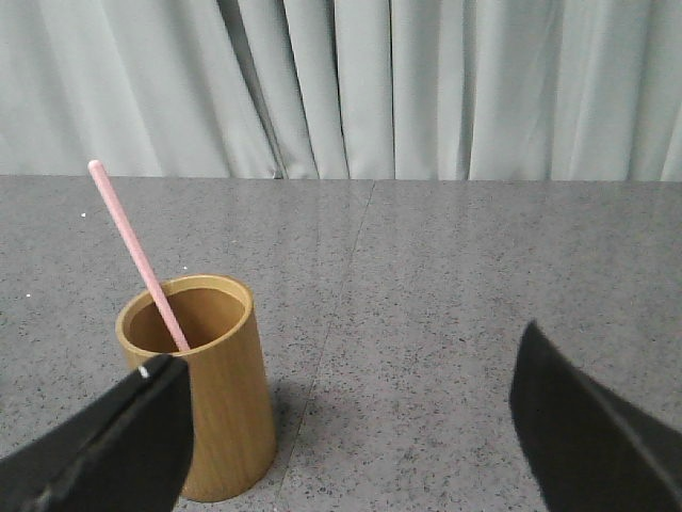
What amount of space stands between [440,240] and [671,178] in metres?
0.357

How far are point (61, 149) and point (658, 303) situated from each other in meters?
0.878

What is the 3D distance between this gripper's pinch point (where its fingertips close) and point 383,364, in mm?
349

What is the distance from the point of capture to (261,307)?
538 millimetres

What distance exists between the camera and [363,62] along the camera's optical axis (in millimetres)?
713

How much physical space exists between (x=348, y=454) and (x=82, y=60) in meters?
0.725

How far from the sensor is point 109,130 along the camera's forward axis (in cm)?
85.2

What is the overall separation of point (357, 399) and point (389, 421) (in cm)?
3.3

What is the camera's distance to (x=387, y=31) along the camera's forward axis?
0.690 m

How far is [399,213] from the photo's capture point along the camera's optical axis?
2.286 ft

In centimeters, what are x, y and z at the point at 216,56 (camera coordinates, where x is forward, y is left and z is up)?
(74.5, 17.1, 26.5)

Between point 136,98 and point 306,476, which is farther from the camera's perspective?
point 136,98

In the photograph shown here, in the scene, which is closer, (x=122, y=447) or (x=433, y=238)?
(x=122, y=447)

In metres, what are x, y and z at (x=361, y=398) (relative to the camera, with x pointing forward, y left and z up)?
(0.424, -0.019, -0.124)

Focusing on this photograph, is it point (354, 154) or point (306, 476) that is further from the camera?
point (354, 154)

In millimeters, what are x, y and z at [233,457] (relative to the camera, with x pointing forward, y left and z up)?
(341, 67, -137)

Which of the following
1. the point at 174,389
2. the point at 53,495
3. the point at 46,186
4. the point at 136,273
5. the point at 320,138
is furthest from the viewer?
the point at 46,186

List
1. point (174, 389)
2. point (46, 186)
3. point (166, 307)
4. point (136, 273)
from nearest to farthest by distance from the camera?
point (174, 389) < point (166, 307) < point (136, 273) < point (46, 186)

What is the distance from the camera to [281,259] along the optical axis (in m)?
0.616

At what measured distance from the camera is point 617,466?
75 millimetres

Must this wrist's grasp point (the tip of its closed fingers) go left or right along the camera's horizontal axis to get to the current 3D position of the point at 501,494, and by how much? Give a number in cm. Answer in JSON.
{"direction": "right", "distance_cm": 10.4}

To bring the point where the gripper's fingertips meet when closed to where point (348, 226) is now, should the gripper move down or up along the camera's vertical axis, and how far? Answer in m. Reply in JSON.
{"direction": "up", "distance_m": 0.054}

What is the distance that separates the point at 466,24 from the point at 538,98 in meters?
0.141

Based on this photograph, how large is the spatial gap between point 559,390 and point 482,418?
0.332m

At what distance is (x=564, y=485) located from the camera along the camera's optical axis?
92 millimetres

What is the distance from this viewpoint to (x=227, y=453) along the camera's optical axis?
337 mm

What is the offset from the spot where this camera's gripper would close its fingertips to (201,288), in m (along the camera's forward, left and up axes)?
(0.243, 0.096, 0.001)
